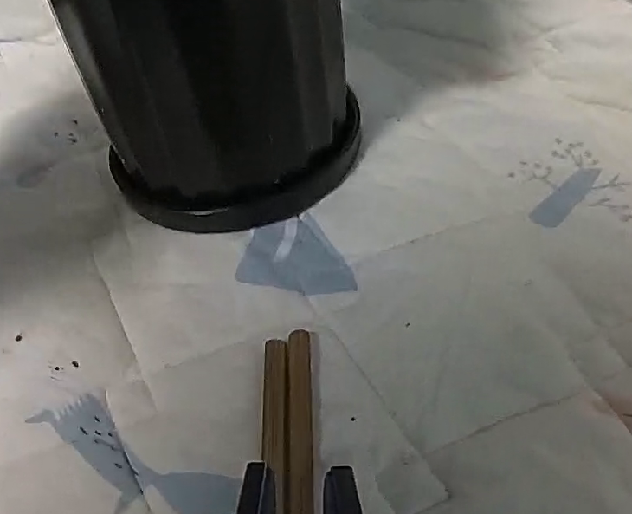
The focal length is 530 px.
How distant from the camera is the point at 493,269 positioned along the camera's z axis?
186mm

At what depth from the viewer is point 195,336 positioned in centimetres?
18.0

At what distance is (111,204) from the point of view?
0.23m

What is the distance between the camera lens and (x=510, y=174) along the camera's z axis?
0.21 m

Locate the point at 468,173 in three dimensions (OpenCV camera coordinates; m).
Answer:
(0.064, -0.036, 0.216)

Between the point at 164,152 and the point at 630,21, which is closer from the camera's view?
the point at 164,152

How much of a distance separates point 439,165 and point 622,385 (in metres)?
0.12

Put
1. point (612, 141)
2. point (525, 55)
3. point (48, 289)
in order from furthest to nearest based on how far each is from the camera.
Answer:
point (525, 55), point (612, 141), point (48, 289)

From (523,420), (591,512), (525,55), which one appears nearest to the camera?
(591,512)

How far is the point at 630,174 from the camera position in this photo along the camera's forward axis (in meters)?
0.21

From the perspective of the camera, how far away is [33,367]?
178mm

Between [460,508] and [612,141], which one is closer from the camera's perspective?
[460,508]

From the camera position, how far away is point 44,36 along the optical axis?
33.7 centimetres

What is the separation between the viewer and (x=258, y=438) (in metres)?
0.15

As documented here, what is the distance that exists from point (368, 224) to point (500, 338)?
67 millimetres

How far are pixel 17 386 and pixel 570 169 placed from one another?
0.798 ft

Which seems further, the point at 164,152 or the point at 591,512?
the point at 164,152

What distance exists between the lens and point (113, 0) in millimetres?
133

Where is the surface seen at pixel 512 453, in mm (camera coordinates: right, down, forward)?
(60, 57, 145)

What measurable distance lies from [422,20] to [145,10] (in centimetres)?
18.0

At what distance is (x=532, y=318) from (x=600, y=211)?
0.06m

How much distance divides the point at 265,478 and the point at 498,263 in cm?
12.1

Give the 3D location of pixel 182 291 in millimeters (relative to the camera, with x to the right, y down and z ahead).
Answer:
(-50, 12, 193)
